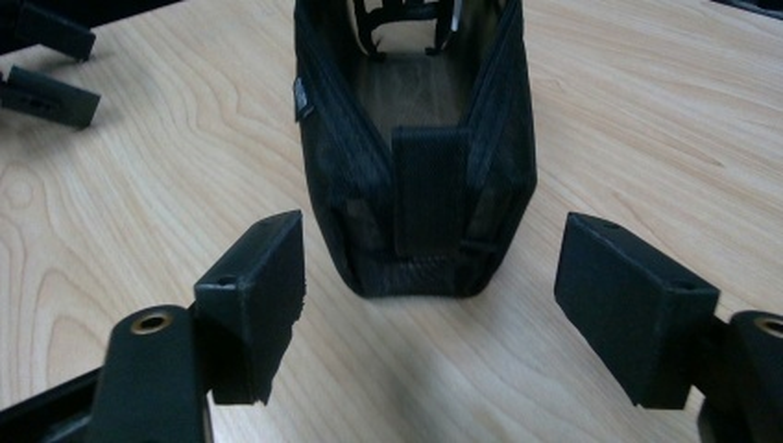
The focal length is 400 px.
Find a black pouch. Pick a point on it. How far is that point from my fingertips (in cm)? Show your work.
Where the fingertips would meet: pixel (422, 244), depth: about 11.2 cm
Black pouch: pixel (464, 172), depth: about 10.4 cm
Forward = object depth - fingertip depth = 10.4 - 11.2 = -0.8 cm
Right of the fingertips: about 1.0 cm
Down from the fingertips: about -1.9 cm
Distance = sqrt(forward^2 + right^2 + down^2) = sqrt((-0.8)^2 + 1.0^2 + (-1.9)^2) = 2.3 cm
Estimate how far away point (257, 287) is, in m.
0.069
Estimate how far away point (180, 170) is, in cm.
21.6
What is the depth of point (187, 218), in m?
0.194
